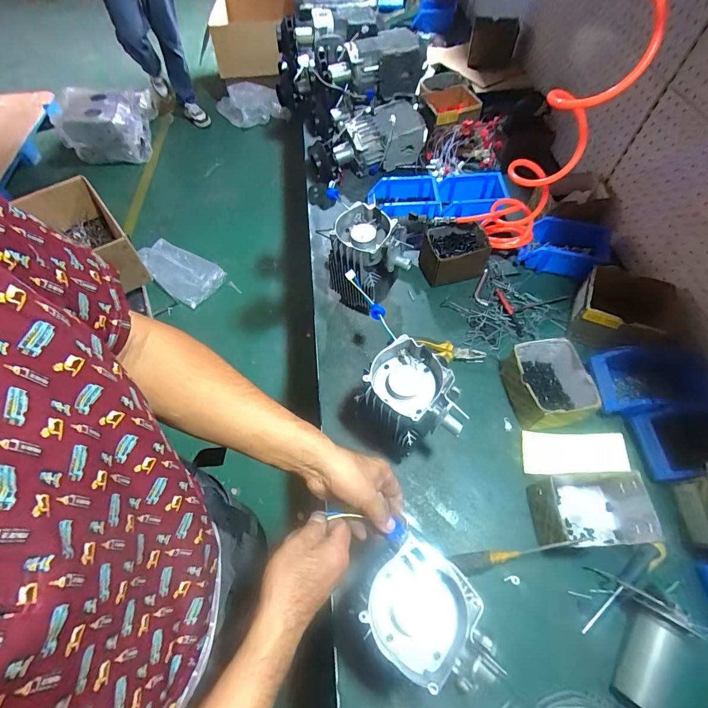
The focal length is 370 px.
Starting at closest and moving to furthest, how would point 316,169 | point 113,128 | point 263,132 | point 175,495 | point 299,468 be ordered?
point 175,495 → point 299,468 → point 316,169 → point 113,128 → point 263,132

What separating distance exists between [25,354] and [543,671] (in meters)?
0.716

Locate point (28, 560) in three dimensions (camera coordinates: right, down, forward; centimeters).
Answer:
(-15.6, 9.9, 17.7)

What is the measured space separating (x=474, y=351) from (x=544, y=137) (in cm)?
64.9

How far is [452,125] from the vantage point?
3.605 ft

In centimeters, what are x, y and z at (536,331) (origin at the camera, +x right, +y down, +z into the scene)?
(40.4, -5.1, 82.3)

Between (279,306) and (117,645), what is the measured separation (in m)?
1.706

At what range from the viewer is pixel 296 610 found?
1.098ft

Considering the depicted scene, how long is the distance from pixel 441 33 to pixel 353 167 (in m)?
0.750

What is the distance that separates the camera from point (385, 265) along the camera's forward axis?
729mm

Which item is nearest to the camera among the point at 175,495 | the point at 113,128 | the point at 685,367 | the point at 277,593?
the point at 175,495

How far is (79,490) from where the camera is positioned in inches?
8.61

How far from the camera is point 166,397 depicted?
37.1cm

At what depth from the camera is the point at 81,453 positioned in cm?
22.4

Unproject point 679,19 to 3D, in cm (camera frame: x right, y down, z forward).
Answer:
(36.8, -37.9, 42.0)

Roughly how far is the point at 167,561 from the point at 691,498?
0.754m

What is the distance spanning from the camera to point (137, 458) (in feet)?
0.907

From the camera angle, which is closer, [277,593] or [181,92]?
[277,593]

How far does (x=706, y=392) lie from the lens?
0.682 m

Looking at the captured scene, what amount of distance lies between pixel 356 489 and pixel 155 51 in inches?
106.54

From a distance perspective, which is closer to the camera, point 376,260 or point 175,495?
point 175,495

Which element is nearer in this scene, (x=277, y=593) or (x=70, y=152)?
(x=277, y=593)

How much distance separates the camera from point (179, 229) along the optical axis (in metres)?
2.280
